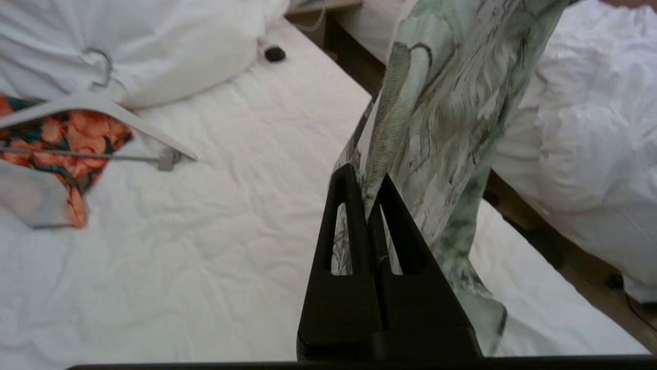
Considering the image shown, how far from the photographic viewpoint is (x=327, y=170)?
72.3cm

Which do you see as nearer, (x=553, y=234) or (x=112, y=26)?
(x=112, y=26)

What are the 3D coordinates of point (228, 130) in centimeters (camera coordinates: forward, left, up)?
(76.7, 23.2, 13.7)

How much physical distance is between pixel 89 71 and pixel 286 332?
0.666 m

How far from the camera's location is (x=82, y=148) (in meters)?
0.668

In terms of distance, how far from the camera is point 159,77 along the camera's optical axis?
0.735 metres

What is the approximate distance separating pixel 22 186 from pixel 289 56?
720 millimetres

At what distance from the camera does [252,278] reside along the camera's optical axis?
0.550 m

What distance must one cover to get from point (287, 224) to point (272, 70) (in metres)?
0.525

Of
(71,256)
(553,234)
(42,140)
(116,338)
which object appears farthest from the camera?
(553,234)

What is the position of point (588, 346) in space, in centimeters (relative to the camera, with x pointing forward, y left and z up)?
(51.7, -41.4, -24.7)

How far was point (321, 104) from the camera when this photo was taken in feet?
2.830

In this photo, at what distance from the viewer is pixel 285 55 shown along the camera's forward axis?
977 mm

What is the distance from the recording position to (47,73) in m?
0.665

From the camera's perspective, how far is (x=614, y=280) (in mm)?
1186

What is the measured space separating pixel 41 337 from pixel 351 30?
1.649 meters

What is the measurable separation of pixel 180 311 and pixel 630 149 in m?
1.087

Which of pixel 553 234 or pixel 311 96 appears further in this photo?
pixel 553 234

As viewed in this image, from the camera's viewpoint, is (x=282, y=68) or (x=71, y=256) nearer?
(x=71, y=256)

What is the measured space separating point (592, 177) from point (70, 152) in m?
1.241

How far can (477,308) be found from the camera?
20.46 inches

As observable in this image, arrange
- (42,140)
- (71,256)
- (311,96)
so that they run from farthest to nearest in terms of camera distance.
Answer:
(311,96) → (42,140) → (71,256)

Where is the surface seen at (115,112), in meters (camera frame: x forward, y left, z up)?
(0.681, 0.442, 0.160)
